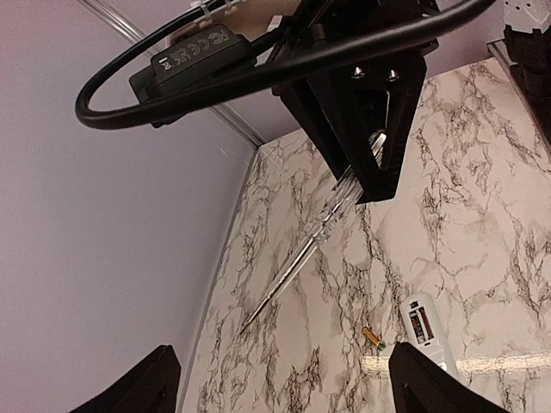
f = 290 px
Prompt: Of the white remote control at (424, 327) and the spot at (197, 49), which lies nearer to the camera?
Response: the spot at (197, 49)

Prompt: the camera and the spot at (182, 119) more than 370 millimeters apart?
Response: yes

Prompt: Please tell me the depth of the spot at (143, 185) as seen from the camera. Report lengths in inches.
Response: ~24.5 inches

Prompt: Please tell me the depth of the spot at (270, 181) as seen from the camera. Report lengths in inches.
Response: ~29.2 inches

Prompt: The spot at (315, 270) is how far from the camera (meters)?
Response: ~0.502 meters

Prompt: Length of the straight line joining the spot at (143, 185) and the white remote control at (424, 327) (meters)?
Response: ~0.621 meters

